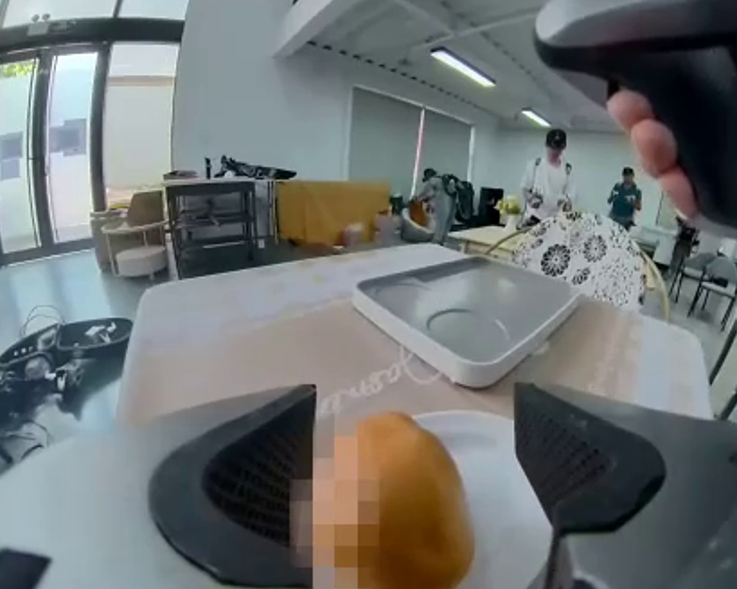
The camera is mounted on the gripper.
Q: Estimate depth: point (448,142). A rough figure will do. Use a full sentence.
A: The z-distance from the camera to point (448,142) is 4.4 m.
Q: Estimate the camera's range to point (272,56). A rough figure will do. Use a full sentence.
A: Seen from the camera, point (272,56) lies at a depth of 2.4 m.
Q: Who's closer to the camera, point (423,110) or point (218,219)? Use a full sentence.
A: The nearer to the camera, of point (423,110) and point (218,219), is point (218,219).
